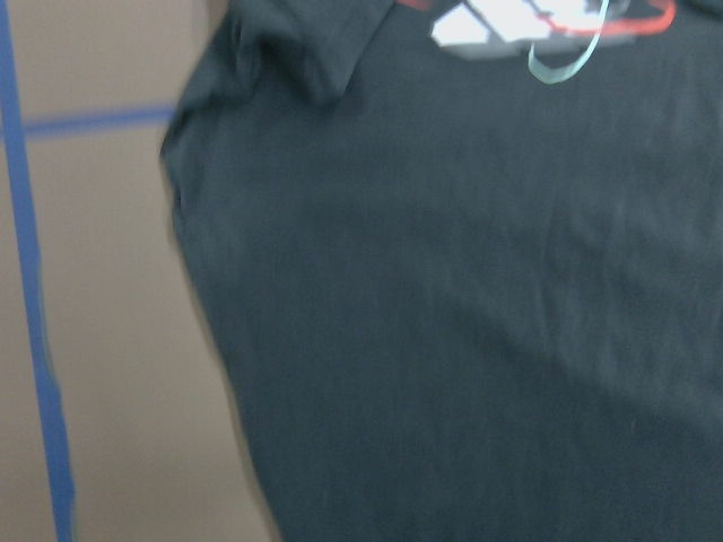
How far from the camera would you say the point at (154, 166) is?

25.5 centimetres

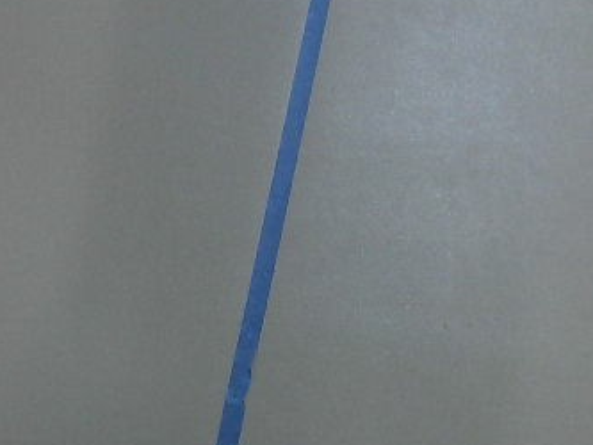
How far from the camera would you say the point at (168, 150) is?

41.0 centimetres

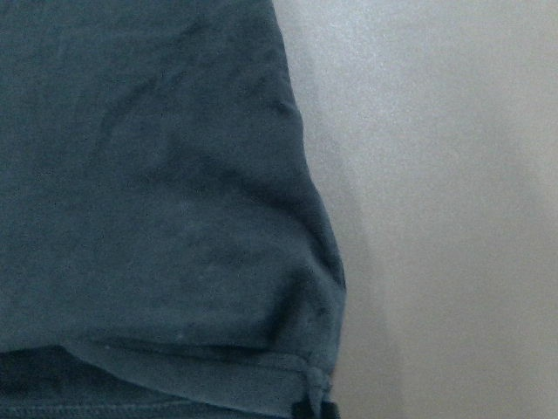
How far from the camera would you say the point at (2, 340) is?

16.6 centimetres

